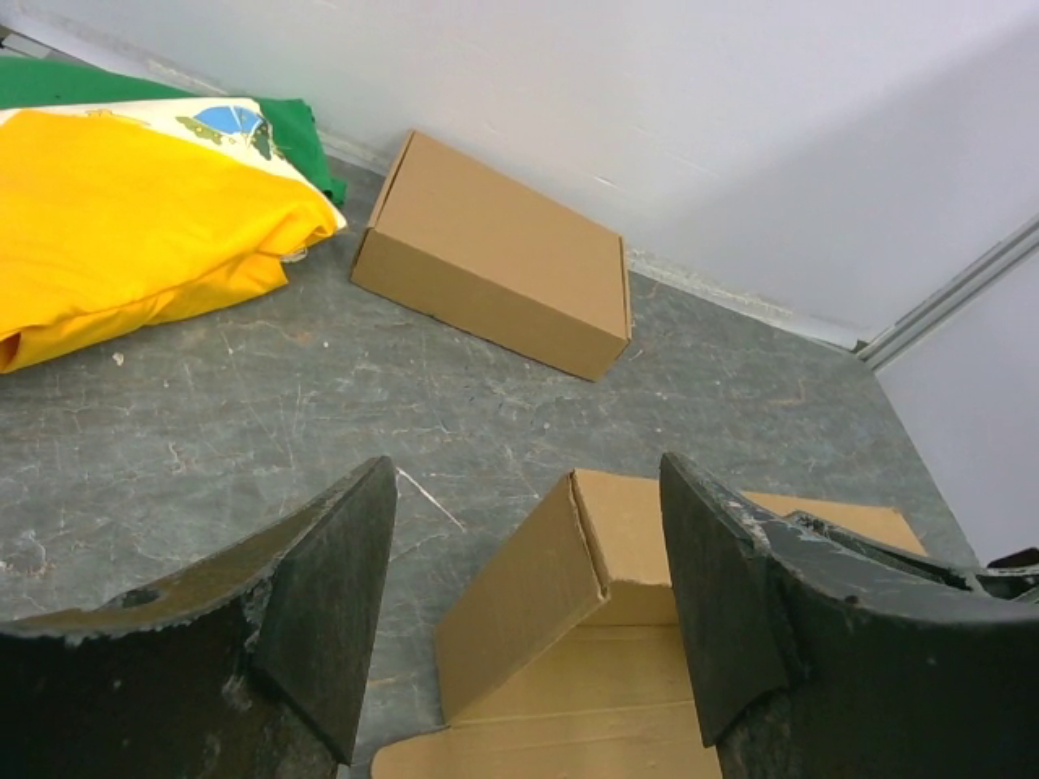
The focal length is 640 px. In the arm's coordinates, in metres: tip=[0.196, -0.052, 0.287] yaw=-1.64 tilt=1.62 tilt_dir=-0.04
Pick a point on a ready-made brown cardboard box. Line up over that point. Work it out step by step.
Ready-made brown cardboard box: at (564, 677)
Spot straight below the gripper: (276, 746)
Offset right in the image ≈ 0.176 m
Offset up in the image ≈ 0.060 m
Image right, in the arm's axes = (cos(yaw), sin(yaw)) = (cos(-1.64), sin(-1.64)) = (-0.069, -0.998)
Image up, in the arm's axes = (-sin(yaw), cos(yaw)) = (0.998, -0.069)
Move = offset right × image right + offset up × image up = 0.176 × (-0.069, -0.998) + 0.060 × (0.998, -0.069) = (0.048, -0.180) m
New position = tip + move = (0.196, -0.052) + (0.048, -0.180) = (0.244, -0.232) m
Length of the move = √(0.048² + (-0.180)²) = 0.186 m
Lined up before moving (within 0.02 m)? 0.186 ≥ 0.02, so no
